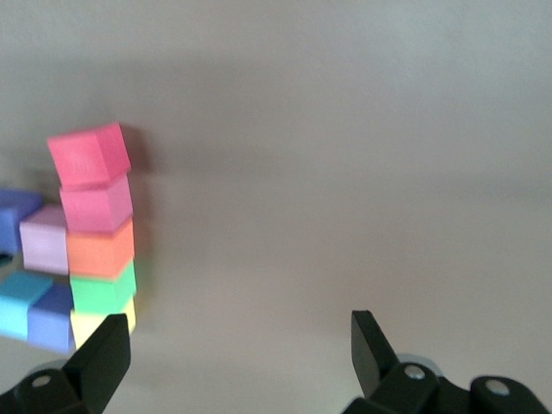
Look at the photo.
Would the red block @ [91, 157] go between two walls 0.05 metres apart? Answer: No
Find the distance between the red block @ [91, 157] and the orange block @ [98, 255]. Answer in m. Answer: 0.129
